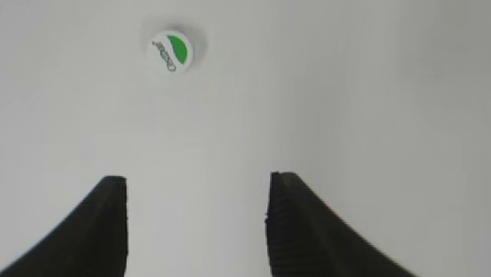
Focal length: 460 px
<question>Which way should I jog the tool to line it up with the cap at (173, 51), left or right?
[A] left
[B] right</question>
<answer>A</answer>
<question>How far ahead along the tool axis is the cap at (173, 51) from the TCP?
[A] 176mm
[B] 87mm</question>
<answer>A</answer>
